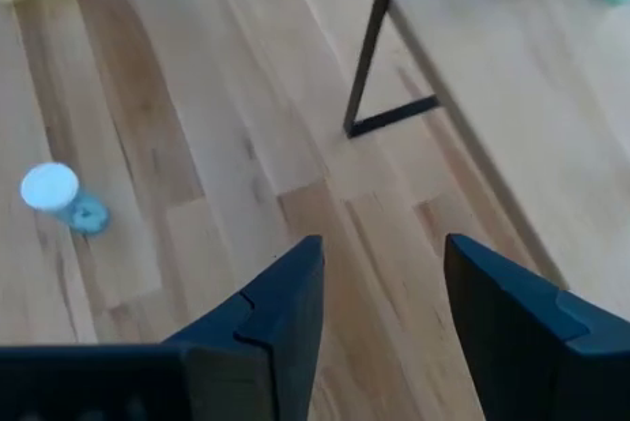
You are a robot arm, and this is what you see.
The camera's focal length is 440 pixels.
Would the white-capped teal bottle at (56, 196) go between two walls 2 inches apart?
yes
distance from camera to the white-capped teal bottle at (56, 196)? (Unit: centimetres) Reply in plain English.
Relative to the camera, the white-capped teal bottle at (56, 196) sits at a depth of 23.7 centimetres.
